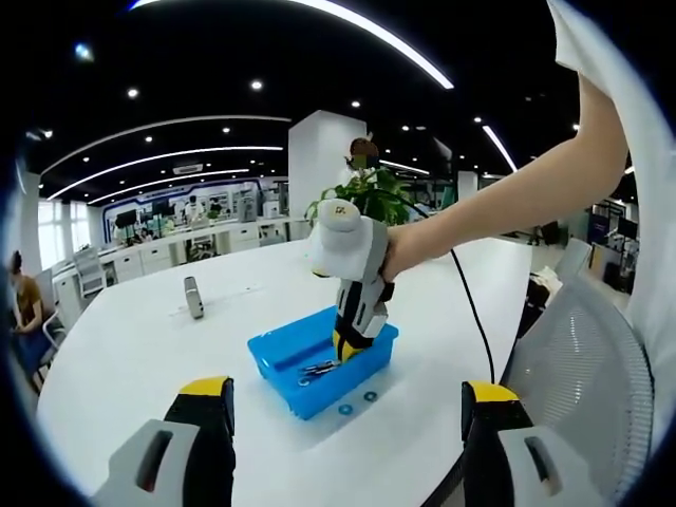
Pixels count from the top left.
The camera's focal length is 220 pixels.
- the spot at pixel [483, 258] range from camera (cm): 83.4
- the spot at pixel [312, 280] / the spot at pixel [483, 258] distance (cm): 71.7
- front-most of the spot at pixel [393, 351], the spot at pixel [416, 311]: spot at pixel [393, 351]
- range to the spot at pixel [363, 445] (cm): 17.1
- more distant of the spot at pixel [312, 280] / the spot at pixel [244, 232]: spot at pixel [244, 232]
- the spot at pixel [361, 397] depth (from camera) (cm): 23.5
